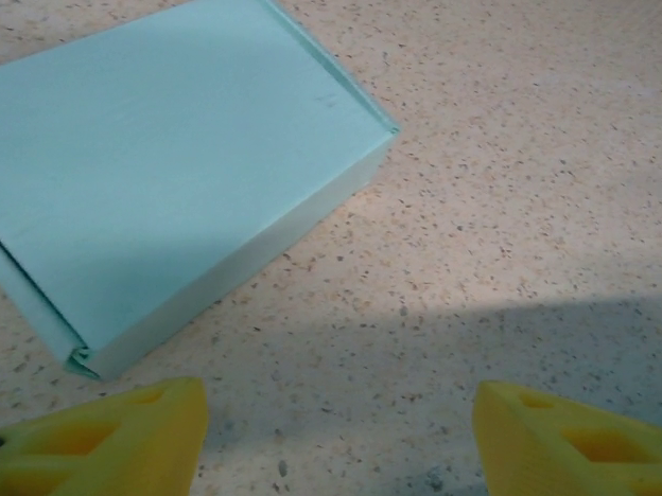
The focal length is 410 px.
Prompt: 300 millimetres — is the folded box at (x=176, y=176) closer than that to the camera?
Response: Yes

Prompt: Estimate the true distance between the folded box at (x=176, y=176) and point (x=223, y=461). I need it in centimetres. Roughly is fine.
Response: 10 centimetres

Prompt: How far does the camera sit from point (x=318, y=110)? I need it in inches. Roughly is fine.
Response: 7 inches

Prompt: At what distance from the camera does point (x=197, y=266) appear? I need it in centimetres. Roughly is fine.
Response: 13 centimetres

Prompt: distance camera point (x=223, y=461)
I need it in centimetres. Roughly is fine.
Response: 15 centimetres

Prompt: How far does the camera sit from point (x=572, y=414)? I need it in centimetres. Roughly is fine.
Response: 7 centimetres

